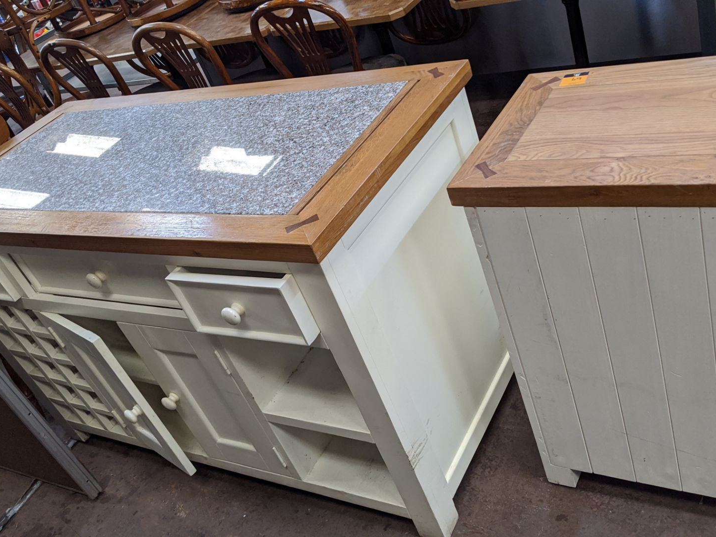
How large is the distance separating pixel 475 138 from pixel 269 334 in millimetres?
632

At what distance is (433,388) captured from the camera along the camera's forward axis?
143 centimetres

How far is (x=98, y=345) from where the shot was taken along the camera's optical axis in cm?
152

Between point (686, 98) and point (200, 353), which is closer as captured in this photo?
point (686, 98)

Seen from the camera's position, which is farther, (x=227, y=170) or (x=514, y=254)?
(x=227, y=170)

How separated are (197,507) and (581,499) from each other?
0.96 metres

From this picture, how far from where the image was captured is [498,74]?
3690 mm

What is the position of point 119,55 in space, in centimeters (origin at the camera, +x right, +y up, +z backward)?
(-110, 98, -331)

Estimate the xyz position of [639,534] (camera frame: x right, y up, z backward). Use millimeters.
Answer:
(553, -522, -1341)

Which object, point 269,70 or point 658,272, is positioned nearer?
point 658,272

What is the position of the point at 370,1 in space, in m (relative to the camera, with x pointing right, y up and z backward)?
(0.05, 1.09, -2.84)

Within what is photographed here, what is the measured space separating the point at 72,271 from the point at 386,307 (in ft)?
2.37

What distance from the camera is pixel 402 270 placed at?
135cm

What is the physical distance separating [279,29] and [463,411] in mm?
1743

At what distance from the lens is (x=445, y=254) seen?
1.51 m

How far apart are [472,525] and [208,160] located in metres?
0.95

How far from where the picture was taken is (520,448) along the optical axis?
1.62 metres

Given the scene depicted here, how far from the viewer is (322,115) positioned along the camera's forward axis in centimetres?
147

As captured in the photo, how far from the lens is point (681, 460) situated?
1253mm

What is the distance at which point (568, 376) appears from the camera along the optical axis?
1269mm

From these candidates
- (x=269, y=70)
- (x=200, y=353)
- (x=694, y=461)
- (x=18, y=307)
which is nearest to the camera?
(x=694, y=461)

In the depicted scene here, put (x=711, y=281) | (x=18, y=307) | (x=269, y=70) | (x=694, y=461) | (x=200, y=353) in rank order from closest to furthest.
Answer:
1. (x=711, y=281)
2. (x=694, y=461)
3. (x=200, y=353)
4. (x=18, y=307)
5. (x=269, y=70)

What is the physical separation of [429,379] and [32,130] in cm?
143
